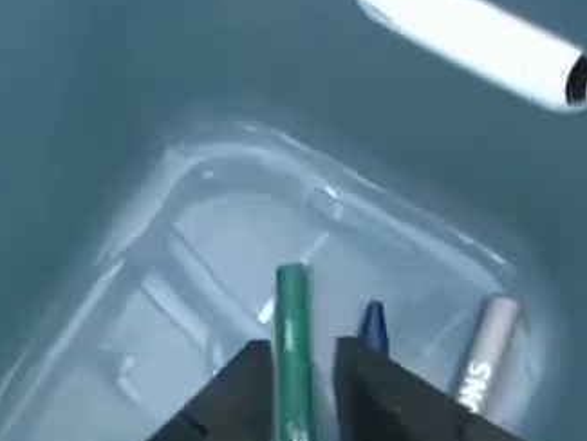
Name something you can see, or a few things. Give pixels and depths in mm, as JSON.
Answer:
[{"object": "green crayon", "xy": [293, 393], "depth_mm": 136}, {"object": "blue crayon", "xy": [371, 324], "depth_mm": 147}, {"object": "grey crayon", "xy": [481, 353], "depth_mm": 143}]

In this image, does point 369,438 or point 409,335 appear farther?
point 409,335

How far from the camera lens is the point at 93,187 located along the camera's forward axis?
0.473ft

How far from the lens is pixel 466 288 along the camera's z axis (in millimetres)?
152

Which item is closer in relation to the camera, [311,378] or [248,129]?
[311,378]

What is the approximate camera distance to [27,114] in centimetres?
11.3

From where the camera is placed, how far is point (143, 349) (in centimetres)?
14.4

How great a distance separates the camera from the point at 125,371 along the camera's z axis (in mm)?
142

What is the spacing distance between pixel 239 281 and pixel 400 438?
84 millimetres

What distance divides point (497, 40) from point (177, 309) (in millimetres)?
117

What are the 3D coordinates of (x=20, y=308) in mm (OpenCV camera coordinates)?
(-67, 21, 136)

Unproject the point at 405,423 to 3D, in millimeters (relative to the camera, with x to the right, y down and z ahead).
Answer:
(13, 25, 71)

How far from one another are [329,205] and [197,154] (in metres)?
0.04

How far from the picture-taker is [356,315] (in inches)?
5.89

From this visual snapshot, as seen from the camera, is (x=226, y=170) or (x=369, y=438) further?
(x=226, y=170)

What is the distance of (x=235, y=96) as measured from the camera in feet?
0.52

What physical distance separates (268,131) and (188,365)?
0.219 feet

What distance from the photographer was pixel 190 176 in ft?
0.52
